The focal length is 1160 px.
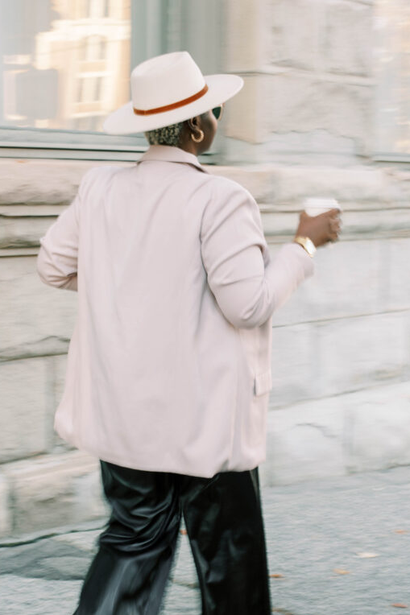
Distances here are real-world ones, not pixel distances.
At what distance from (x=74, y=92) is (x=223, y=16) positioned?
34.7 inches

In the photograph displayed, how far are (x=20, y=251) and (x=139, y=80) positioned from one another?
6.73 ft

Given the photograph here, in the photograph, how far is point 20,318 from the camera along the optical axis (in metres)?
4.89

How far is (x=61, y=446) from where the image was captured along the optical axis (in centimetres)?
509

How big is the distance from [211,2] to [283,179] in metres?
0.99

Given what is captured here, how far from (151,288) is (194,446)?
41 centimetres

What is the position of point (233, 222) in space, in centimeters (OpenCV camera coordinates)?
(7, -21, 281)

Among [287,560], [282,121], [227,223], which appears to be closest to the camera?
[227,223]

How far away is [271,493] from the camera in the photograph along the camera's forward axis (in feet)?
18.9

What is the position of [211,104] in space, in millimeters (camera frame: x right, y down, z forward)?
(16, -505, 2903)

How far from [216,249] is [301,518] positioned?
9.18 feet

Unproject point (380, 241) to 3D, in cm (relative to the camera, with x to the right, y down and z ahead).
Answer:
(98, -37, 648)

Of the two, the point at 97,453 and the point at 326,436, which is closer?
the point at 97,453

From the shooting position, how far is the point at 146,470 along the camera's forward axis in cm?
292

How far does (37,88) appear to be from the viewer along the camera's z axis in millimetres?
5453

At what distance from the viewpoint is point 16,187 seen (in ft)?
15.6

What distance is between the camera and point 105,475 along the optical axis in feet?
9.99

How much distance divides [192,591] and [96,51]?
2738 millimetres

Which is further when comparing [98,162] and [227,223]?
[98,162]

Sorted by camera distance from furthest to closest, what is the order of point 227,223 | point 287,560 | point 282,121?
point 282,121 > point 287,560 > point 227,223

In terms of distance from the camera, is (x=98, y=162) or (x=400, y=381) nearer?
(x=98, y=162)

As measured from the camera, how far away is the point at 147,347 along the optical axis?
2.87 meters

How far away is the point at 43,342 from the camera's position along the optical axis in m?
4.98
